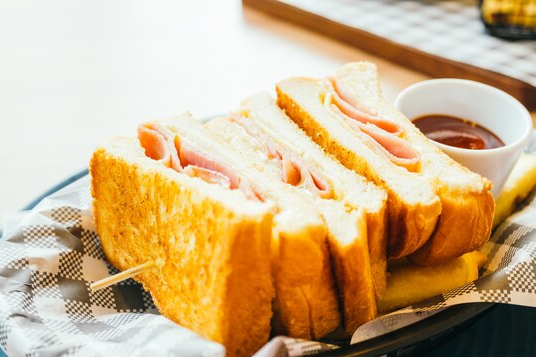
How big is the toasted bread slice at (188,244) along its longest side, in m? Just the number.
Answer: 0.119
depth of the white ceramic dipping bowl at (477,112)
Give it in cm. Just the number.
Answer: 53.4
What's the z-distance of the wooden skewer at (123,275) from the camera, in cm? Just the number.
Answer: 44.9
